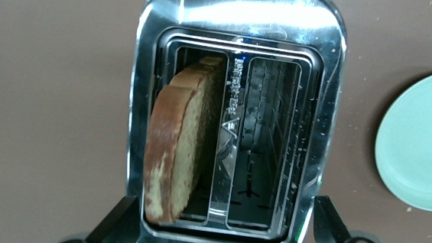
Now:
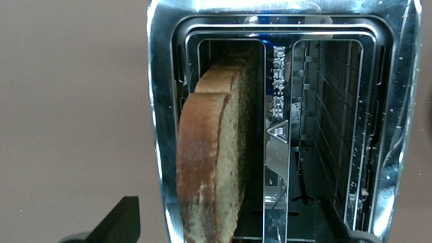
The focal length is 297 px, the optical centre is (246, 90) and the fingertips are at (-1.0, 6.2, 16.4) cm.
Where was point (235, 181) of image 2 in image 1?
[190, 165]
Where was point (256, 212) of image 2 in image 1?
[205, 198]
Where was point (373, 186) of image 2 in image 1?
[300, 180]
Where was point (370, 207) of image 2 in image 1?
[296, 198]
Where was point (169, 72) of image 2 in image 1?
[150, 67]
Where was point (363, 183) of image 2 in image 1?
[294, 178]
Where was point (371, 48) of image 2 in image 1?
[308, 71]
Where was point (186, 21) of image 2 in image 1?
[170, 29]
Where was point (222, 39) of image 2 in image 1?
[197, 48]
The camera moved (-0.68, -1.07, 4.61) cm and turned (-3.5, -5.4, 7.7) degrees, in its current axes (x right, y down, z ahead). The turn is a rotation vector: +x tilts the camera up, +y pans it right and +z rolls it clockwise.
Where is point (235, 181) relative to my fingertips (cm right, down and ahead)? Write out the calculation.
Same point in image 1: (190, 165)
Lens distortion: small
With the camera's turn undone = (190, 165) rotated by (3.5, 5.4, -7.7) degrees = (228, 150)
Parallax in y = 150 - 181 = -31 px
Pixels from centre = 150 - 90 = 60 px
Depth = (focal length * move down - pixels from centre * move ahead) / parallax = (297 * (-1.07) - 60 * 4.61) / (-31) = (-317.79 - 276.6) / (-31) = -594.39 / (-31) = 19.2 cm
Right of the camera = (x - centre x) * depth / focal length = (235 - 246) * 19.2 / 297 = -0.7 cm
Down from the camera = (y - centre y) * depth / focal length = (181 - 90) * 19.2 / 297 = 5.9 cm
Offset = (right, down, depth) - fingertips = (-0.7, 5.9, 19.2) - (-1.0, 6.2, 16.4) = (0.3, -0.3, 2.8) cm
Between the fingers? no
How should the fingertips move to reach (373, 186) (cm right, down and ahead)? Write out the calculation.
Same point in image 1: (300, 180)
Lens distortion: small
With the camera's turn undone = (300, 180) rotated by (3.5, 5.4, -7.7) degrees = (339, 153)
Parallax in x = 339 - 373 = -34 px
Pixels from centre = 339 - 246 = 93 px
Depth = (focal length * move right - pixels from centre * move ahead) / parallax = (297 * (-0.68) - 93 * 4.61) / (-34) = (-201.96 - 428.73) / (-34) = -630.69 / (-34) = 18.5 cm
Right of the camera = (x - centre x) * depth / focal length = (373 - 246) * 18.5 / 297 = 7.9 cm
Down from the camera = (y - centre y) * depth / focal length = (186 - 90) * 18.5 / 297 = 6.0 cm
Offset = (right, down, depth) - fingertips = (7.9, 6.0, 18.5) - (-1.0, 6.2, 16.4) = (8.9, -0.2, 2.1) cm
Between the fingers? no
